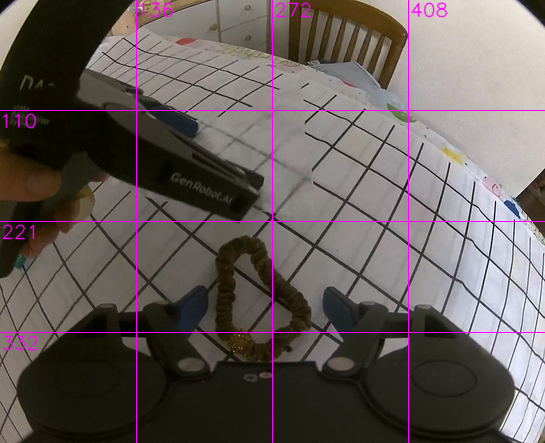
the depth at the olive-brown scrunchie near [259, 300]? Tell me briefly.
It's 163 mm away.

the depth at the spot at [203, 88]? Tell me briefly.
268 mm.

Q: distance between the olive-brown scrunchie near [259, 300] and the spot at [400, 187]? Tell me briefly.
Around 158 mm.

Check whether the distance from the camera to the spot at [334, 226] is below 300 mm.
yes

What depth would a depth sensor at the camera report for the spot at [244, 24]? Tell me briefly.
About 702 mm from the camera.

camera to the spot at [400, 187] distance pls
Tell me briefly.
The spot at [400, 187] sits about 206 mm away.

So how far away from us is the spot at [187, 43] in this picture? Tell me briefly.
The spot at [187, 43] sits about 347 mm away.

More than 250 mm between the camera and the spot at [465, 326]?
no

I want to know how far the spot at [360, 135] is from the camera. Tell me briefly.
Approximately 233 mm.

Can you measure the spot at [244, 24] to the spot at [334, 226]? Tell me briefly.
It's about 930 mm.

